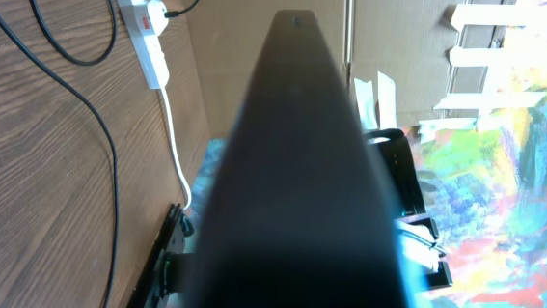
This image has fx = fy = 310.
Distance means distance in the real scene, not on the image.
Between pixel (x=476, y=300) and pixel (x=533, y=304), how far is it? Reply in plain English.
approx 286 mm

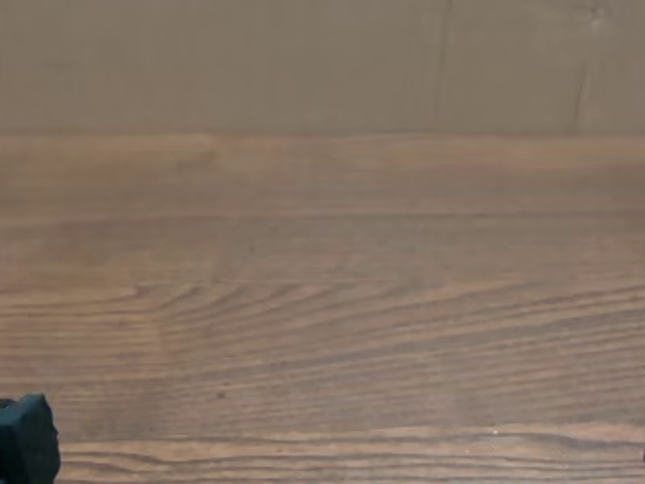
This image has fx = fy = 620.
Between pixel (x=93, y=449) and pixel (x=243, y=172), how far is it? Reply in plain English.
approx 296 mm

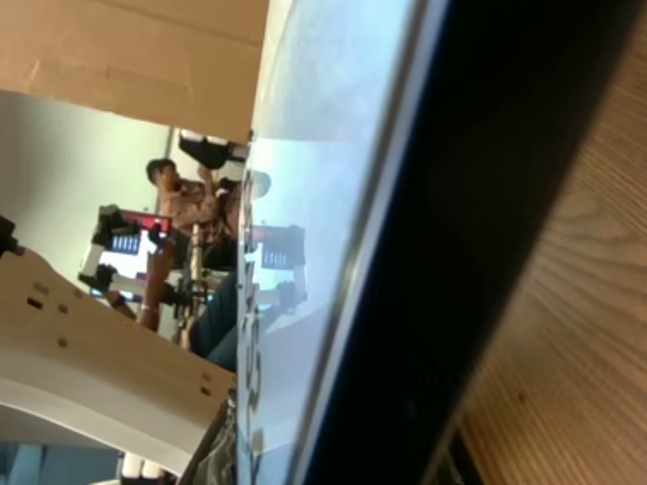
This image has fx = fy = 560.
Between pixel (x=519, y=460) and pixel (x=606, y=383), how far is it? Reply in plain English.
approx 86 mm

